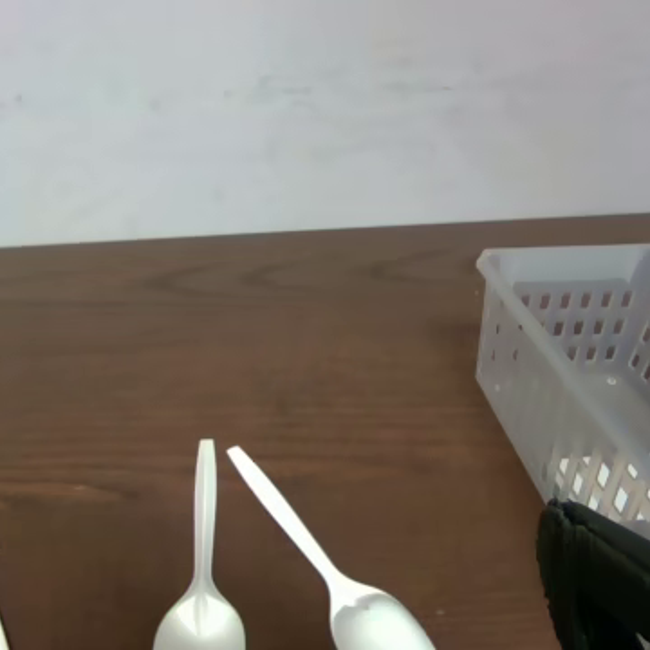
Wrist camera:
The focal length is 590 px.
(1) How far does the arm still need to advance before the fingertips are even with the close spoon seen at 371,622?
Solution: Roughly 9.6cm
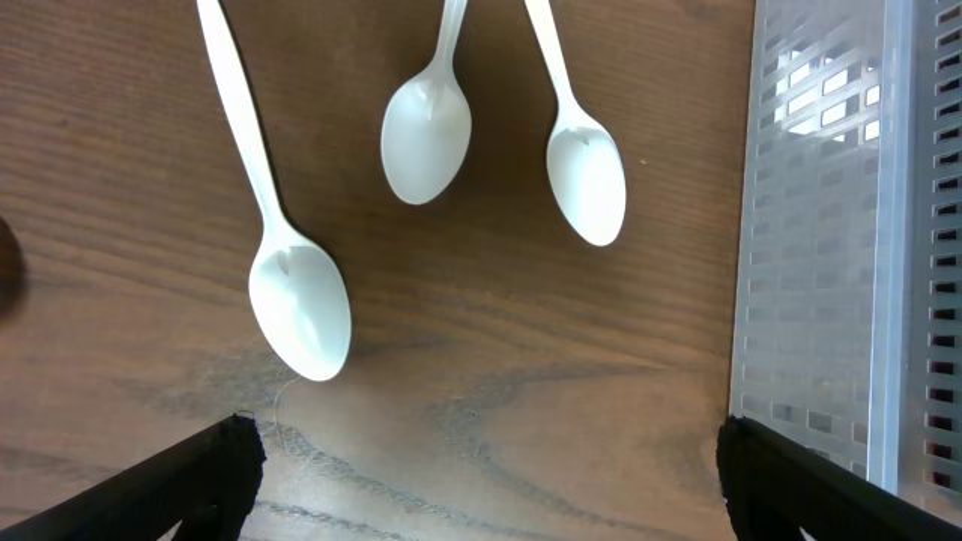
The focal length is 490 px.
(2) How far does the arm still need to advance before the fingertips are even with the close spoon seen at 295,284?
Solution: Roughly 10.5cm
